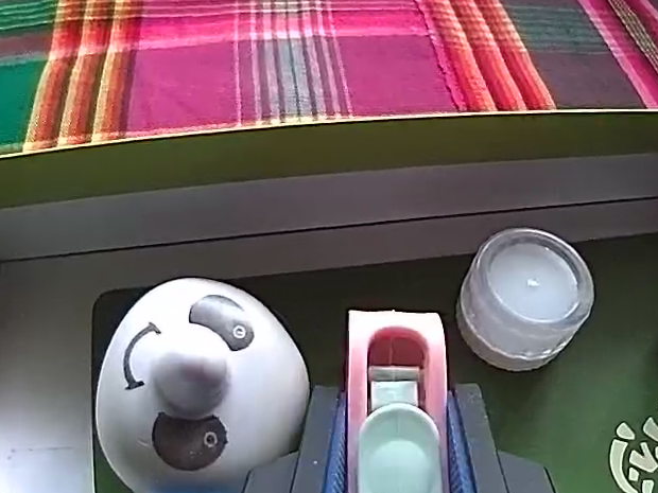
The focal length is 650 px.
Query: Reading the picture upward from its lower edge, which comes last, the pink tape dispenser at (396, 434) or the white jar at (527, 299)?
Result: The white jar
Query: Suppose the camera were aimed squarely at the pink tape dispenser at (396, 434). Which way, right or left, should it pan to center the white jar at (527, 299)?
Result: Right
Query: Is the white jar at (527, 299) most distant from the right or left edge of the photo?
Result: Left
